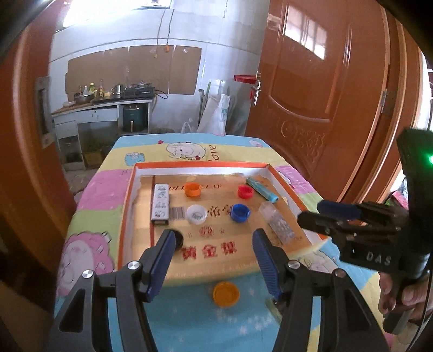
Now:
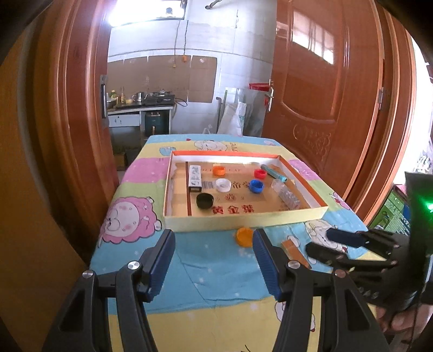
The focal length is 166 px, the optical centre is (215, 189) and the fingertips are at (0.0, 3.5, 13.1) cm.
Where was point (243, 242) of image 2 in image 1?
[222, 302]
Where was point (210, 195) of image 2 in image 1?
[178, 232]
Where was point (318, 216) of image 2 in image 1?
[315, 248]
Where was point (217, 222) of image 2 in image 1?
[188, 273]
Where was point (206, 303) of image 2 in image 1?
out of view
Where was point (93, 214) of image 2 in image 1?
[41, 254]
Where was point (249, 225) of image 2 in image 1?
[229, 274]
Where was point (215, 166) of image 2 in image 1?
[187, 183]
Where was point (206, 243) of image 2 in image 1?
[175, 305]
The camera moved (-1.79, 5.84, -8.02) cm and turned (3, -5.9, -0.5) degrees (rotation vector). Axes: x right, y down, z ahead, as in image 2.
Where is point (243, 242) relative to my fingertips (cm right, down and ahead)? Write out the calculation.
Same point in image 1: (222, 302)
Lens distortion: too large to triangulate
Depth ≈ 22.1 cm
Right of the camera ≈ 4.0 cm
Down from the camera ≈ 7.5 cm
From the fingertips = (right, down, depth) - fingertips = (4.0, 7.5, 22.1) - (0.0, 3.5, 13.1) = (4.0, 4.0, 9.0) cm
Between the fingers? no
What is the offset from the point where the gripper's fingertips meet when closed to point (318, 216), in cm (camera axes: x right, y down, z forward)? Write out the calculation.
Same point in image 1: (315, 248)
Lens distortion: too large to triangulate
Depth ≈ 27.9 cm
Right of the camera ≈ 20.3 cm
Down from the camera ≈ 5.4 cm
From the fingertips = (right, down, depth) - fingertips = (20.3, 5.4, 27.9) - (0.0, 3.5, 13.1) = (20.3, 1.9, 14.8) cm
Between the fingers? no
